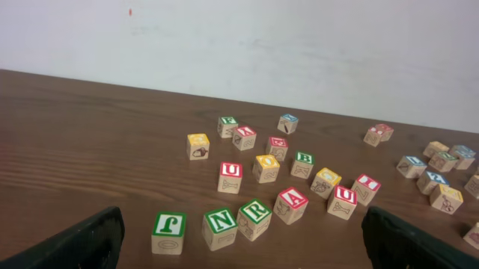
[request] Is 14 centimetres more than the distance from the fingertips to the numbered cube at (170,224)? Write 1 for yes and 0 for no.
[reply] 0
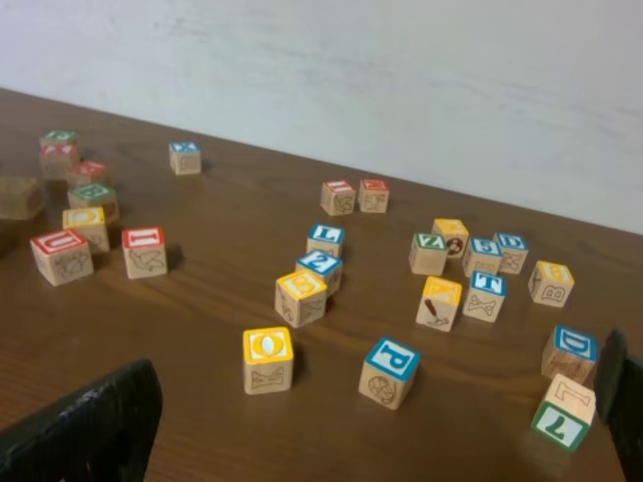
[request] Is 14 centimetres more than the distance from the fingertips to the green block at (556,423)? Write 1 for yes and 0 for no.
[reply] 0
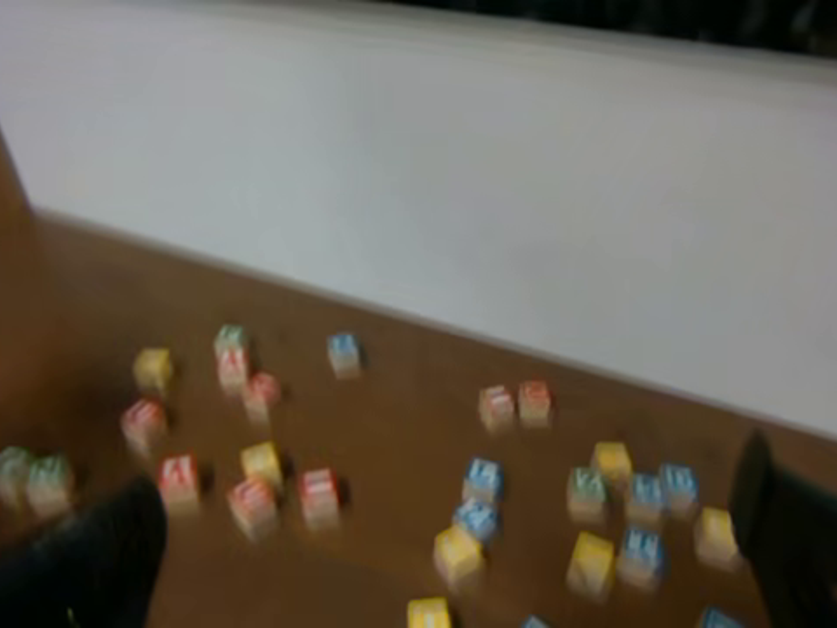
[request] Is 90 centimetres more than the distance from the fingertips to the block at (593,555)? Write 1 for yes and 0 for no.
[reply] 1
